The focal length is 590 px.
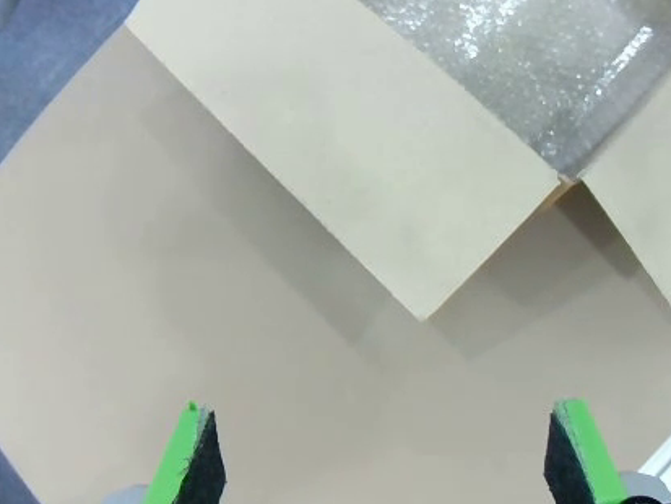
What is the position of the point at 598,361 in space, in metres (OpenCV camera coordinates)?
(0.202, 0.084, 0.416)

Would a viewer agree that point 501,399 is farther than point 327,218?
Yes

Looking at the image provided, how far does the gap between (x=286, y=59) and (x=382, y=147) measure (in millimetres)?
93

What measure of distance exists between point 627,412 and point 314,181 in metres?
0.30

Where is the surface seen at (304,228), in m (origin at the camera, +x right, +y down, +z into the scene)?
(-0.024, -0.018, 0.462)

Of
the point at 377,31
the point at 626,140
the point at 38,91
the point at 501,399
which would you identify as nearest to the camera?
the point at 626,140

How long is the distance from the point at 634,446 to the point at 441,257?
0.747 feet

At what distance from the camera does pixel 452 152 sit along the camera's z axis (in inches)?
14.06

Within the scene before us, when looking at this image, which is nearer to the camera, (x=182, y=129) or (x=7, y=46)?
(x=182, y=129)

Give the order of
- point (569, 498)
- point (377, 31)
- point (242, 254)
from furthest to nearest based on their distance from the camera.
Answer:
point (242, 254) → point (377, 31) → point (569, 498)

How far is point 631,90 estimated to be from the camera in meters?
0.41

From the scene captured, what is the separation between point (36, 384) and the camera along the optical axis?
0.48 m

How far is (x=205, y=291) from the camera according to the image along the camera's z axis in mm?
468

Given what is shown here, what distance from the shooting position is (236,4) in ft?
1.32

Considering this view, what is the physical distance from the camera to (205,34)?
1.357 feet

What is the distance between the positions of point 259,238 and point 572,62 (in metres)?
0.29

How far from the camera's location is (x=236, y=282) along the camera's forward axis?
0.47 metres

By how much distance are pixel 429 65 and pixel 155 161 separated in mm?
253

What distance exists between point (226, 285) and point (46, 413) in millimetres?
213

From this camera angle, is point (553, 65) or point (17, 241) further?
point (17, 241)

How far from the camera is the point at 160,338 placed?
0.47m

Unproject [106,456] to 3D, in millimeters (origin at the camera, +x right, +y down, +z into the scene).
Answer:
(-200, 176, 465)

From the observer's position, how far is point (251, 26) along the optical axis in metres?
0.40
